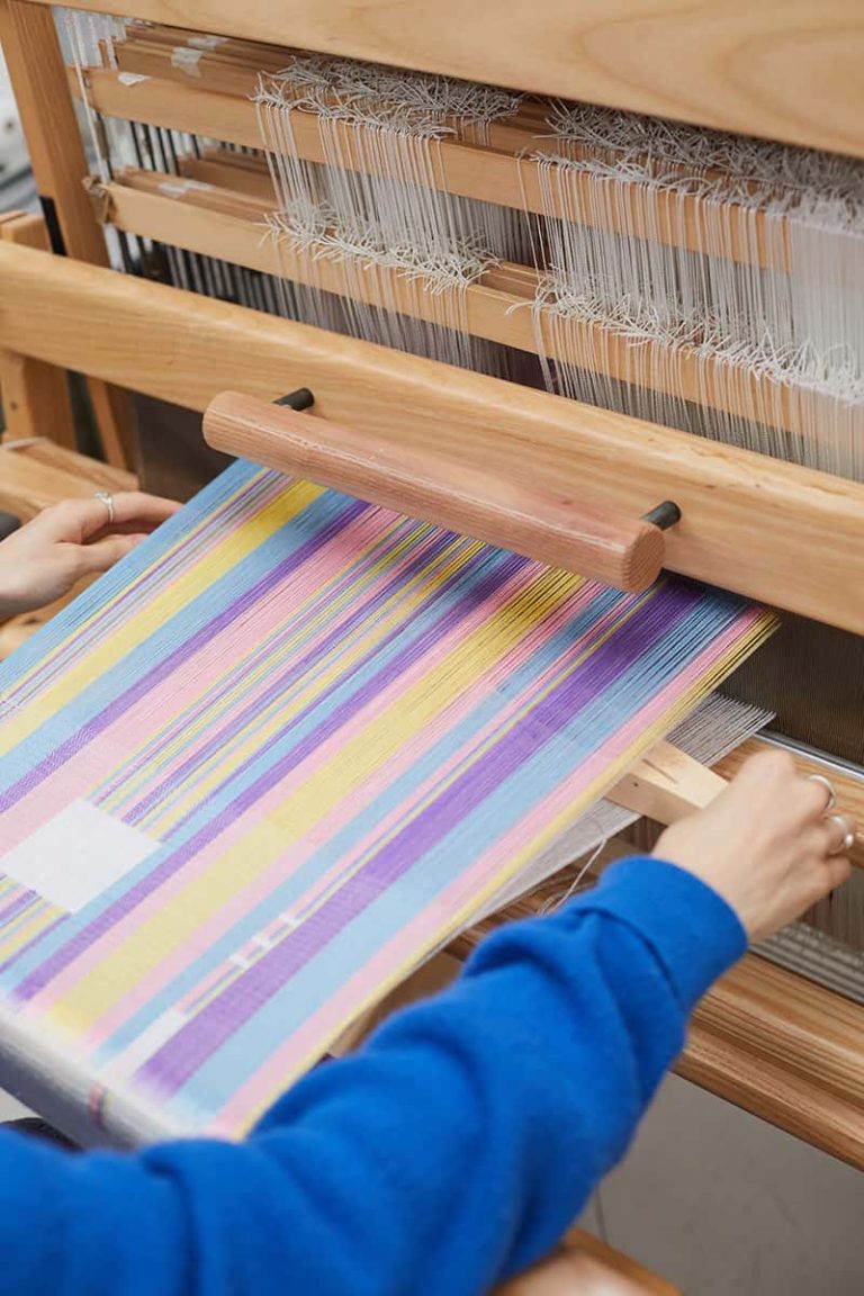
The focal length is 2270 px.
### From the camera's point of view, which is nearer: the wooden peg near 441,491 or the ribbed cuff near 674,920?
ribbed cuff

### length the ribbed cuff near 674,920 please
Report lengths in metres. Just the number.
0.087

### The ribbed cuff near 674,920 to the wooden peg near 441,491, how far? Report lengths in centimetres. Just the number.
39.8

